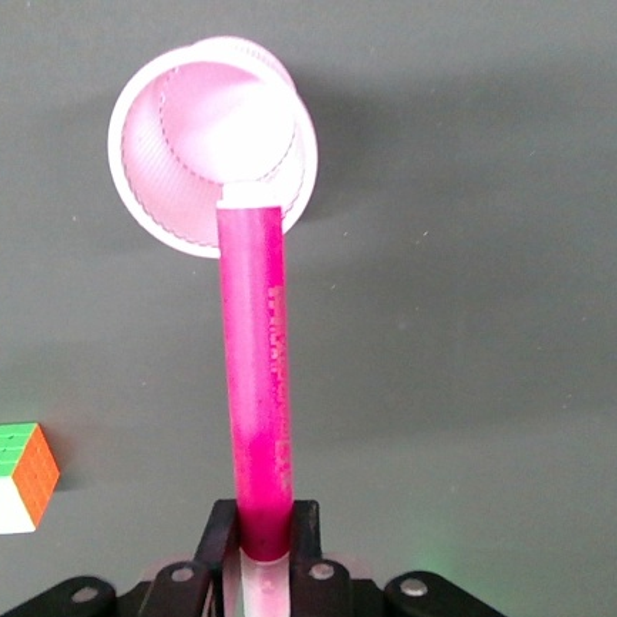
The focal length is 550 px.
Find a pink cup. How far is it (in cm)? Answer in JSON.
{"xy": [210, 117], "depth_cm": 31.7}
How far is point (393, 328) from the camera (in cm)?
40.5
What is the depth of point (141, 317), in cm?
39.1
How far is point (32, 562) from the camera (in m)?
0.535
